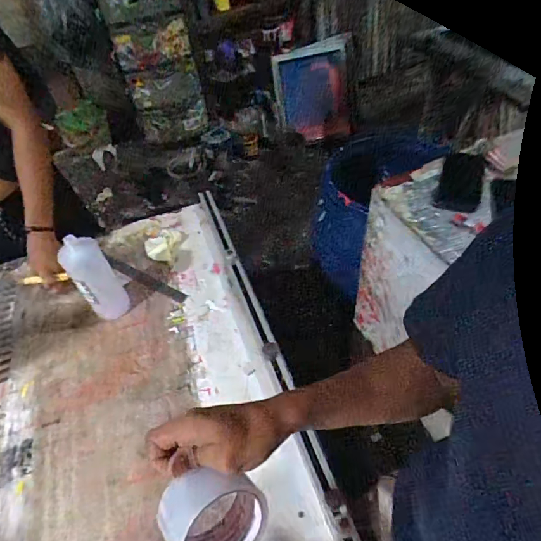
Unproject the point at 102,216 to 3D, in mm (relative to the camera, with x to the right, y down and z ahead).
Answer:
(-1011, -326, 2484)

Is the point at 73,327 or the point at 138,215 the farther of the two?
the point at 138,215

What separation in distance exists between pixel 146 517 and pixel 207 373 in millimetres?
274

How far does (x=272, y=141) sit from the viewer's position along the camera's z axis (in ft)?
8.92

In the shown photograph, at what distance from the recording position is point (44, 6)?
2268 mm

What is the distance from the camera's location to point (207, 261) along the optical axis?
1.08 m

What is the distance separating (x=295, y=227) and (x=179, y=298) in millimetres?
552

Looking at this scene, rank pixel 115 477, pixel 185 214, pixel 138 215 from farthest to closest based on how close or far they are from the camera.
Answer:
pixel 138 215 → pixel 185 214 → pixel 115 477

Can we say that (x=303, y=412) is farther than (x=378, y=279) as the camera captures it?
No

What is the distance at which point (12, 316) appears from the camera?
1015 millimetres

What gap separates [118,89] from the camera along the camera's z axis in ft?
7.38

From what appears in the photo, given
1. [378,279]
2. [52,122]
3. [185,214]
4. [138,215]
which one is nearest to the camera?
[378,279]

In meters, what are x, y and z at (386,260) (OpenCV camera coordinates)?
(0.252, -0.021, 0.897)

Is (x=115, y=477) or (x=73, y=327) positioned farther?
(x=73, y=327)

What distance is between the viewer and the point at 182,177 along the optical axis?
242.5 cm

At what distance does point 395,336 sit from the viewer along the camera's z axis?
973mm

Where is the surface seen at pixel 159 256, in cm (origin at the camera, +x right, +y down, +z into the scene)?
(-29.1, -3.7, 108.2)

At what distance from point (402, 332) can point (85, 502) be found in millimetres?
713

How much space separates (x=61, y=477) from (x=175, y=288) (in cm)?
45.7

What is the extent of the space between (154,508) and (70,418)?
0.863ft

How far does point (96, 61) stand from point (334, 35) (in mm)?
1352

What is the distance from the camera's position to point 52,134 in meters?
2.20

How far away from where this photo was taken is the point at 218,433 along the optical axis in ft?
1.22
